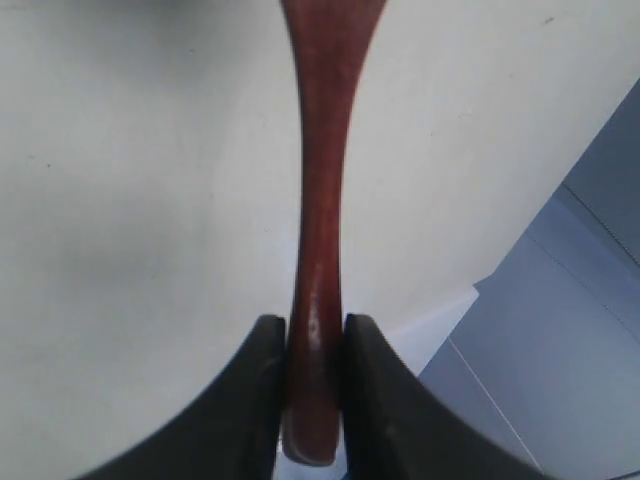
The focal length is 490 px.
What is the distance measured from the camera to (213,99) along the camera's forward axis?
0.208 meters

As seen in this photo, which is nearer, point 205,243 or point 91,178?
point 91,178

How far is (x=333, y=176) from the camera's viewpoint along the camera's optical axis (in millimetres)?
96

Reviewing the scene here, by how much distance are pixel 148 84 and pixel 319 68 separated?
12.2 cm

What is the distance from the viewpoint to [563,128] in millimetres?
413

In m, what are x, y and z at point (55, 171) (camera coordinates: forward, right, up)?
(0.197, -0.104, 0.019)

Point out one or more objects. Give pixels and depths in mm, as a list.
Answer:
- spoon [325,150]: 93 mm

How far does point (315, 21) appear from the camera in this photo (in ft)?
0.274

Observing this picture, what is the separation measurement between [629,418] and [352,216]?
0.853 metres

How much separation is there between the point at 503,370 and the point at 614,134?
23.76 inches

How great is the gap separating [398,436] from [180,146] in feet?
0.584

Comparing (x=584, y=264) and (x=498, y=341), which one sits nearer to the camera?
(x=584, y=264)

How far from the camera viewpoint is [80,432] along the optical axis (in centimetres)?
39.6

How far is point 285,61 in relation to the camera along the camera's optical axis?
21.2 centimetres

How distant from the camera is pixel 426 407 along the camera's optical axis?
78 millimetres

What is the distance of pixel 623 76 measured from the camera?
391mm

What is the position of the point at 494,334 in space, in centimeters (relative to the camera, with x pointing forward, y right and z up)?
(110.0, 38.9, -25.5)
